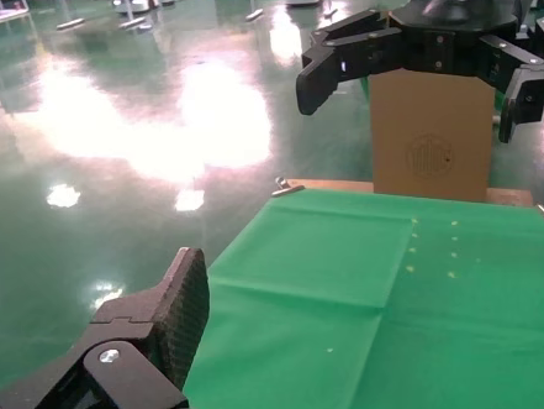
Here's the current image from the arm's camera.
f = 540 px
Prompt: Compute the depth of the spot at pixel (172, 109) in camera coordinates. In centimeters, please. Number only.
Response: 401.5

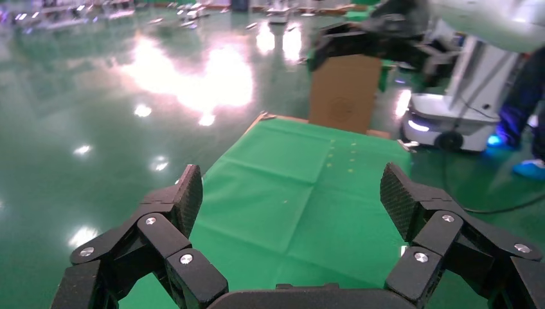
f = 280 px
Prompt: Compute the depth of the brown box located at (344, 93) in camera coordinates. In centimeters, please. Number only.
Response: 179.4

